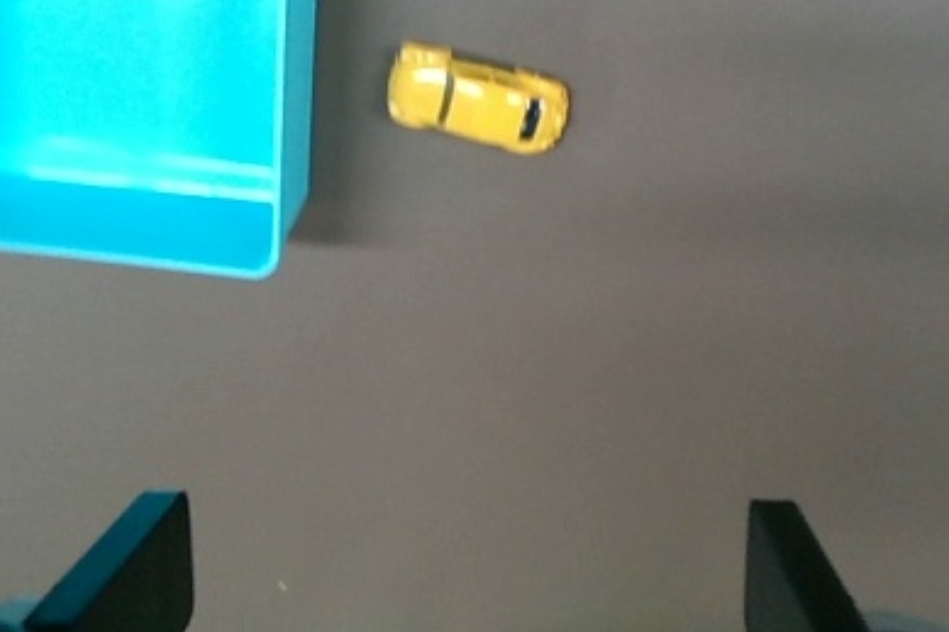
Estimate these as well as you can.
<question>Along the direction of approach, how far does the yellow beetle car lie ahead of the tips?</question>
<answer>386 millimetres</answer>
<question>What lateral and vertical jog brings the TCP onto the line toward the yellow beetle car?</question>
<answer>Right: 0 millimetres, then up: 77 millimetres</answer>
